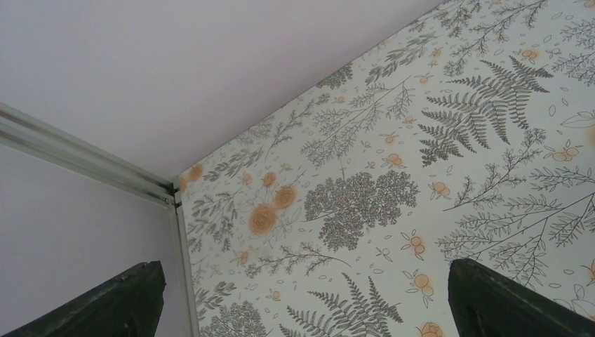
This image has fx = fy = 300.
When the spot at pixel (185, 42) and the spot at pixel (222, 228) are compared by camera distance, the farther is the spot at pixel (222, 228).
For the spot at pixel (351, 69) versus the spot at pixel (511, 57), closer to the camera is the spot at pixel (511, 57).
The depth of the spot at pixel (336, 203) is 35 centimeters.
distance from the spot at pixel (336, 203) to the spot at pixel (351, 69) is roughly 20 centimeters
The distance from the camera to the spot at pixel (338, 158) is 38 centimeters.
The spot at pixel (476, 19) lies at roughly 37 centimeters from the camera.
